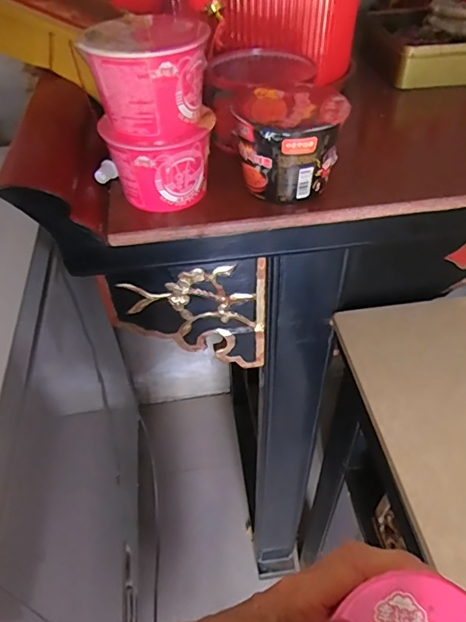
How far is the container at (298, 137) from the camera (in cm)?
42.7
